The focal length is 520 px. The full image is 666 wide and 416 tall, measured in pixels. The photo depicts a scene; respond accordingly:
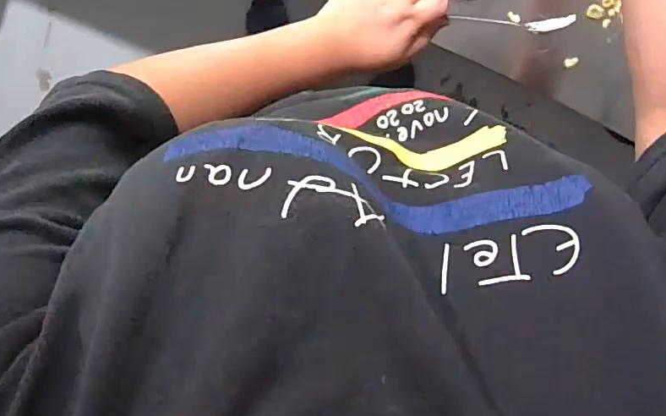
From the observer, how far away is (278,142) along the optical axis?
0.198 metres

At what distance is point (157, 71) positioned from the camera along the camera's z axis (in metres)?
0.321

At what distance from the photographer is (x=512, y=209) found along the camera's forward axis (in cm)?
20.3

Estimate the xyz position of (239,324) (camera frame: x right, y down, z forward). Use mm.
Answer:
(-28, 35, 151)

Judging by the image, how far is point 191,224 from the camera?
167 millimetres

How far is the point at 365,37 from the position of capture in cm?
40.3

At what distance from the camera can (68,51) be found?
1.353 m

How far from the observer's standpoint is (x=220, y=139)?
19.6 cm

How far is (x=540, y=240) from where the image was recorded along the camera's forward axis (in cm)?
19.3

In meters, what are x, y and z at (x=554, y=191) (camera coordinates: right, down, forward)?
(0.091, -0.005, 0.201)

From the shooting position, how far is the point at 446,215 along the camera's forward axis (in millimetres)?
215
